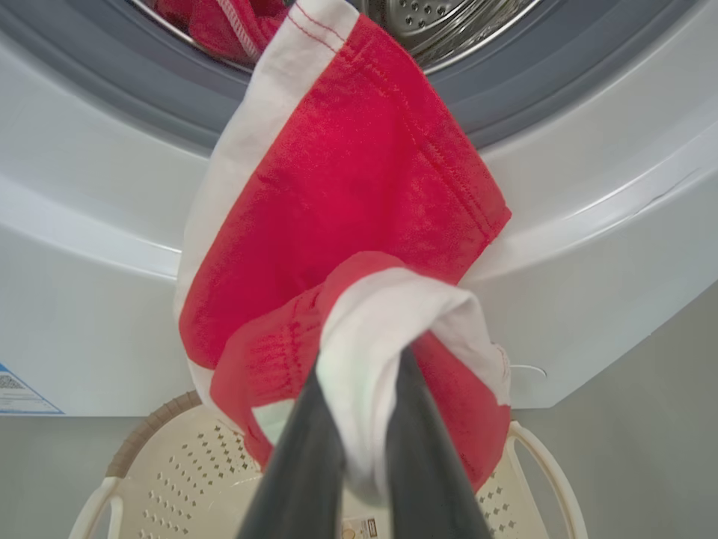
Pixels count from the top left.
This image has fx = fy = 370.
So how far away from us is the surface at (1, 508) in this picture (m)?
Close to 0.31 meters.
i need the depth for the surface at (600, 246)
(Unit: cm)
Maybe 22 centimeters.
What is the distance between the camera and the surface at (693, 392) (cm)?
I'd say 48 centimeters.
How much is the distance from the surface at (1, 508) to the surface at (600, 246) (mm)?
Just about 536 millimeters.
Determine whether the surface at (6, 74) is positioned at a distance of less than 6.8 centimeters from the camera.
no
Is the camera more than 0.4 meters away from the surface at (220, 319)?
no
